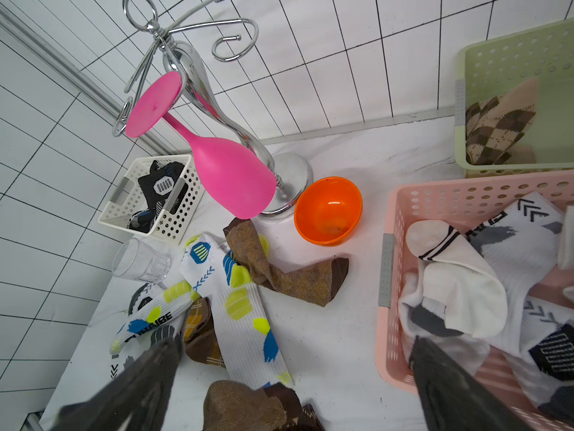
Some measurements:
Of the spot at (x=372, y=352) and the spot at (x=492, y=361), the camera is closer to the spot at (x=492, y=361).
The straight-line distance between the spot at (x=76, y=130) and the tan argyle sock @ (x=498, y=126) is nine hundred fourteen millimetres.
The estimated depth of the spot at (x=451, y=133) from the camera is three hundred ninety-six millimetres.
